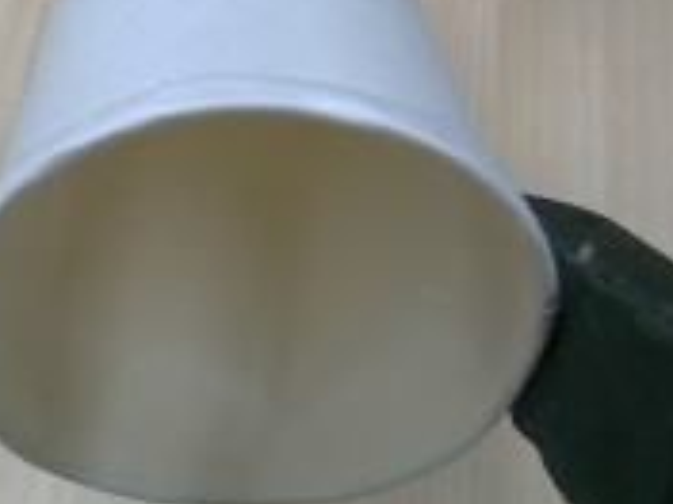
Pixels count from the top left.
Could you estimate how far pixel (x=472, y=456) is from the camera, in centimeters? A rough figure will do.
19 centimeters.
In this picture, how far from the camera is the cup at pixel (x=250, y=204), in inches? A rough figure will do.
3 inches.
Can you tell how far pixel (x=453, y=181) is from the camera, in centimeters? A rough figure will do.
8 centimeters.
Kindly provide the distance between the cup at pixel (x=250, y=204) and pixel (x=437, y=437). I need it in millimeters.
36 millimeters.
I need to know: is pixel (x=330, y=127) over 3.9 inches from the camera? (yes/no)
No.
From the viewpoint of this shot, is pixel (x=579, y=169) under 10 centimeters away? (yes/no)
No.
